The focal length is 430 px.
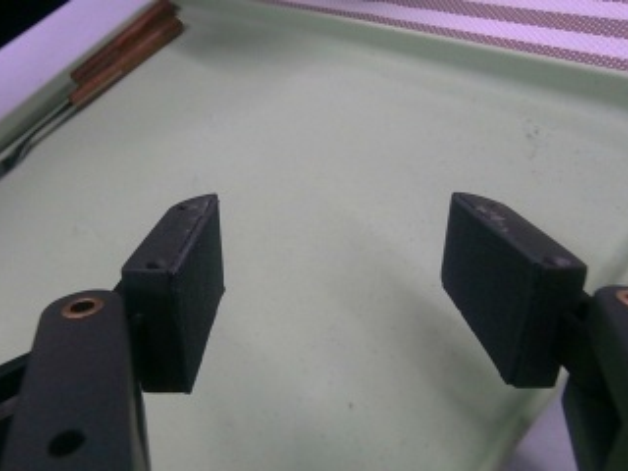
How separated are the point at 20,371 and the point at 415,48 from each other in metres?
0.20

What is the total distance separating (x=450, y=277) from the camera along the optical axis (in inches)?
4.13

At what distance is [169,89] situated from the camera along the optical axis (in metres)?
0.27

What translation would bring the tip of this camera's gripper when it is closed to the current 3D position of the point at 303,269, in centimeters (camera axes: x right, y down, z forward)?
(-1.0, 0.4, 4.4)

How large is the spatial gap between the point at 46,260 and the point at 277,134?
135 millimetres

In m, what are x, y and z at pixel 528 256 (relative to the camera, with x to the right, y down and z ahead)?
(0.038, 0.004, 0.076)

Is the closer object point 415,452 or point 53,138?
point 415,452

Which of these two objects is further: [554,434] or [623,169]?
[623,169]

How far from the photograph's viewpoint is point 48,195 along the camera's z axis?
0.814 ft

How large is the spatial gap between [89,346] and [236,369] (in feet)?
0.28

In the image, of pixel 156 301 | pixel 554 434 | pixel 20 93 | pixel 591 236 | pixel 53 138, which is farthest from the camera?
pixel 20 93

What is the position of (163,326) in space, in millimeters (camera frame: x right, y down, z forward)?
(-27, 16, 75)

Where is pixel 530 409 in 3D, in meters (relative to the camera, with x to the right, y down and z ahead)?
(0.053, 0.042, 0.105)

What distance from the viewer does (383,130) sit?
0.18 m

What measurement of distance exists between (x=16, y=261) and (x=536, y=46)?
0.903ft

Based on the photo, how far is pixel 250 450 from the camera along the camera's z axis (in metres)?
0.13

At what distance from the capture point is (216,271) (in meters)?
0.10

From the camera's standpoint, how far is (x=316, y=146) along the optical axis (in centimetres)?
19.3

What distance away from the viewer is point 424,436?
11.3cm

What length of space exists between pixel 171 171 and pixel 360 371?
0.482ft

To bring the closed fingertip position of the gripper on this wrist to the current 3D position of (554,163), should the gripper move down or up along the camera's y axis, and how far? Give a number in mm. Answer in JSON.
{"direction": "up", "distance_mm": 33}

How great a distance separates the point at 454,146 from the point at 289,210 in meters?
0.07

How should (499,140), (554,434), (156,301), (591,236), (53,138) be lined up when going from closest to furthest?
(156,301), (554,434), (591,236), (499,140), (53,138)

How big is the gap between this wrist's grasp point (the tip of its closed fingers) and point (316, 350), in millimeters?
38

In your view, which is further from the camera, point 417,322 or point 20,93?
point 20,93

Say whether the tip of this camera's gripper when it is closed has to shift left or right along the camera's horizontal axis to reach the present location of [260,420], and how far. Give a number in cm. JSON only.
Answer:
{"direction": "left", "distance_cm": 2.3}

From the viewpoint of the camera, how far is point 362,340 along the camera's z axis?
0.13 meters
